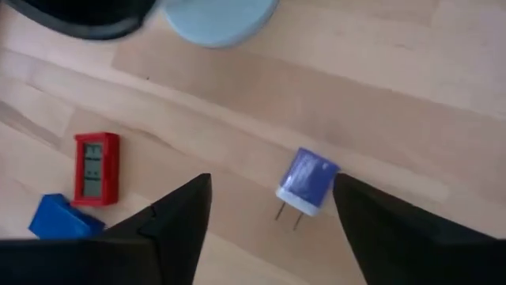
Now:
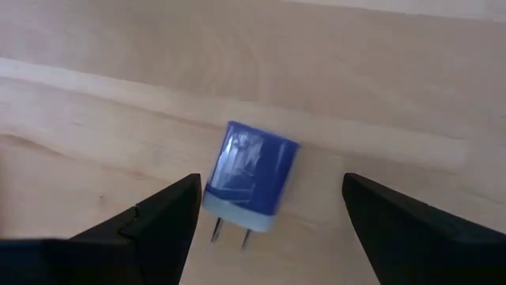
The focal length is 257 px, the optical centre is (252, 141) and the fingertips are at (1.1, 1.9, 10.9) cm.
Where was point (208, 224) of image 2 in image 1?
[275, 206]
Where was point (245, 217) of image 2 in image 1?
[301, 204]
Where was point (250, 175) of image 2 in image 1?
[308, 180]
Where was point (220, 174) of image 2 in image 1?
[290, 177]
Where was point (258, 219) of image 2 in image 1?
[310, 207]
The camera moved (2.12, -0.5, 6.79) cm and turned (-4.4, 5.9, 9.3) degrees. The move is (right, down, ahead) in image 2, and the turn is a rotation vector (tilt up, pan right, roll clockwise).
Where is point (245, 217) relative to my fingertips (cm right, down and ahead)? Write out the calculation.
In image 1: (301, 204)
Lens distortion: small
Corrected for the turn = (301, 204) rotated by (4.4, -5.9, -9.3) degrees = (281, 176)
Disparity in y = 176 - 217 = -41 px
Pixels from centre = 176 - 141 = 35 px
Depth = (focal length * move down - pixels from centre * move ahead) / disparity = (257 * (-0.5) - 35 * 6.79) / (-41) = (-128.5 - 237.65) / (-41) = -366.15 / (-41) = 8.9 cm
Right of the camera = (x - centre x) * depth / focal length = (245 - 252) * 8.9 / 257 = -0.2 cm
Down from the camera = (y - centre y) * depth / focal length = (217 - 141) * 8.9 / 257 = 2.6 cm
Offset = (right, down, depth) - fingertips = (-0.2, 2.6, 8.9) - (1.1, 1.9, 10.9) = (-1.3, 0.7, -2.0) cm
Would the fingertips close on that exact spot? yes
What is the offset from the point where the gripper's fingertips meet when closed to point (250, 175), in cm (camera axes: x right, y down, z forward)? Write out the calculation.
In image 1: (308, 180)
Lens distortion: small
Corrected for the turn = (308, 180) rotated by (4.4, -5.9, -9.3) degrees = (284, 152)
Disparity in x = 284 - 250 = 34 px
Pixels from centre = 284 - 252 = 32 px
Depth = (focal length * move right - pixels from centre * move ahead) / disparity = (257 * 2.12 - 32 * 6.79) / 34 = (544.84 - 217.28) / 34 = 327.56 / 34 = 9.6 cm
Right of the camera = (x - centre x) * depth / focal length = (250 - 252) * 9.6 / 257 = -0.1 cm
Down from the camera = (y - centre y) * depth / focal length = (175 - 141) * 9.6 / 257 = 1.3 cm
Offset = (right, down, depth) - fingertips = (-0.1, 1.3, 9.6) - (1.1, 1.9, 10.9) = (-1.2, -0.6, -1.3) cm
Would the fingertips close on that exact spot? yes
